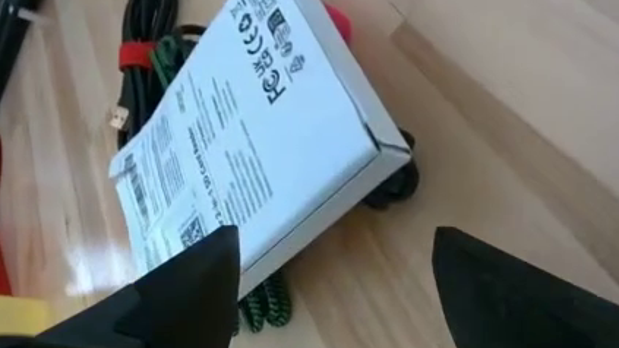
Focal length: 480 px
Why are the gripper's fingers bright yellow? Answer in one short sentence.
The gripper's fingers are actually black, not yellow.
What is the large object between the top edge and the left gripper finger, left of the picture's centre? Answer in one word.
Box
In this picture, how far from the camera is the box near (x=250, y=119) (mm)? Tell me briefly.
Its depth is about 143 millimetres.
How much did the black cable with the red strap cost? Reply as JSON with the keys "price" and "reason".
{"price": null, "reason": "The photo doesn't show what the cable cost, so I can't tell."}
